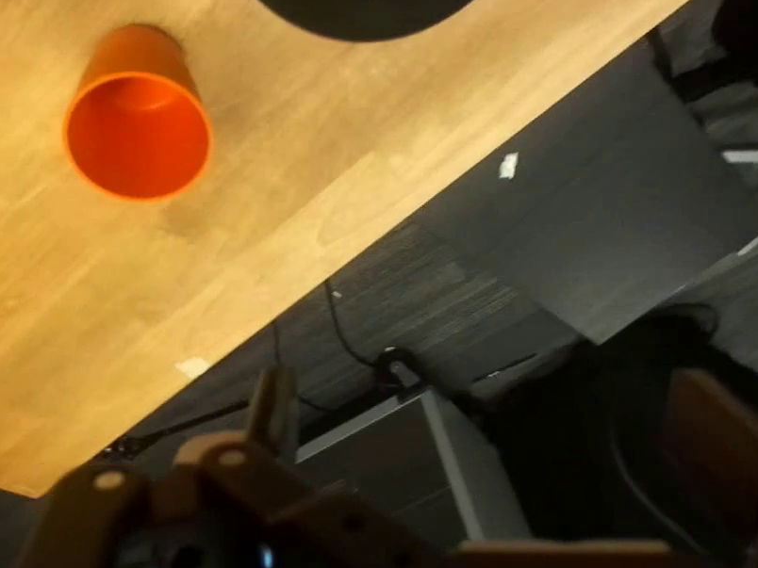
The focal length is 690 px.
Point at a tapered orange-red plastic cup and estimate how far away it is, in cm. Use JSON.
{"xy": [139, 128], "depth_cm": 42.4}
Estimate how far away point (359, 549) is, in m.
0.09
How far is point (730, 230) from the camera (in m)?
1.03
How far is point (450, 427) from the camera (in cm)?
169.9
